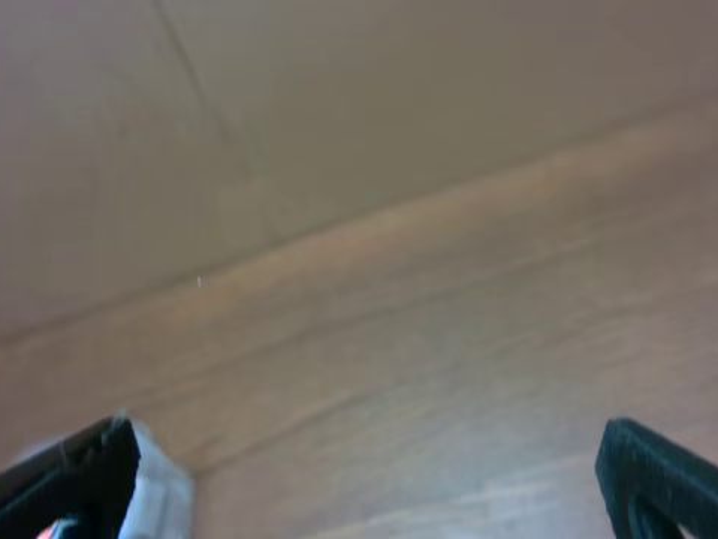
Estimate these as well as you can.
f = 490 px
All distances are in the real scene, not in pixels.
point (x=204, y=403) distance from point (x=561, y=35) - 578 millimetres
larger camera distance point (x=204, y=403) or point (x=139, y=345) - point (x=139, y=345)
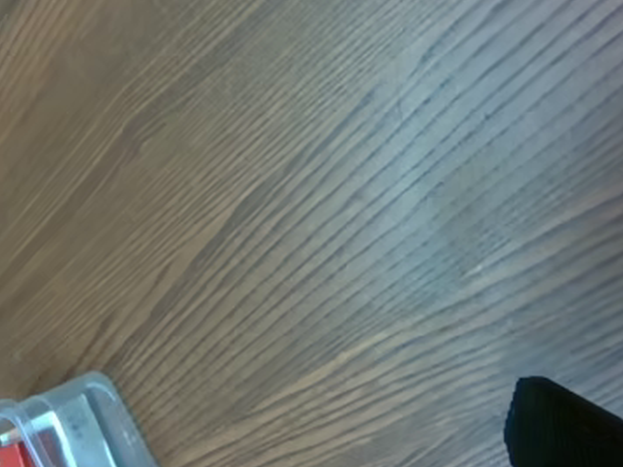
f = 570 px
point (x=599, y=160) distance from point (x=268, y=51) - 199 millimetres
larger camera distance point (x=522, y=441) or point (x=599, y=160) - point (x=599, y=160)
